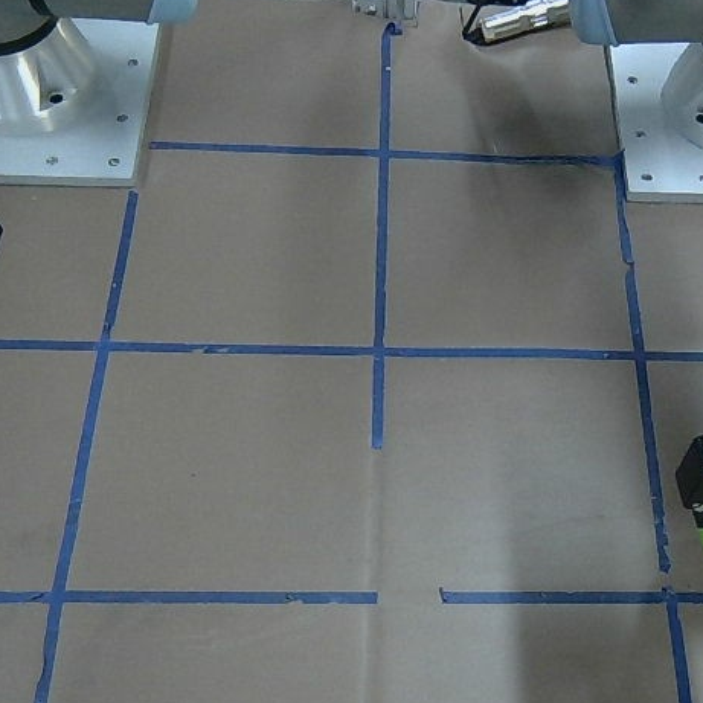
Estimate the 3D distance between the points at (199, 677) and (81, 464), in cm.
22.0
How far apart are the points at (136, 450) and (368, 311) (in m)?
0.245
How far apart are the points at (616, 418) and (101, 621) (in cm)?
46.6
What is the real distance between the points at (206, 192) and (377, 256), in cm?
18.5
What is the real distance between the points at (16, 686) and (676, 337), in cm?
63.6
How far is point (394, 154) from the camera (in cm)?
108.9
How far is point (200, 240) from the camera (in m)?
1.029
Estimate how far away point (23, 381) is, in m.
0.941
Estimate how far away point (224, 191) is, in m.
1.054
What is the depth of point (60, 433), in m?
0.914
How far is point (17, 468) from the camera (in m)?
0.896
